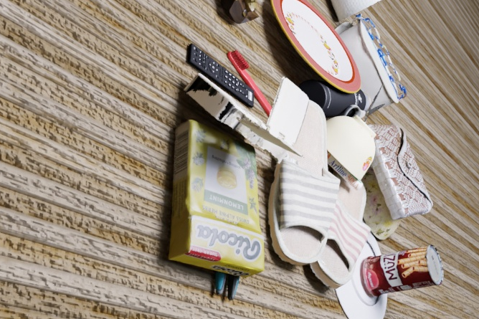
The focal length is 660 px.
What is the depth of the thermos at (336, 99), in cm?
119.6
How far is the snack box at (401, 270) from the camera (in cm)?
112.7
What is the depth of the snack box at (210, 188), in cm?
80.5
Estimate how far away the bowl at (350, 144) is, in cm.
111.1
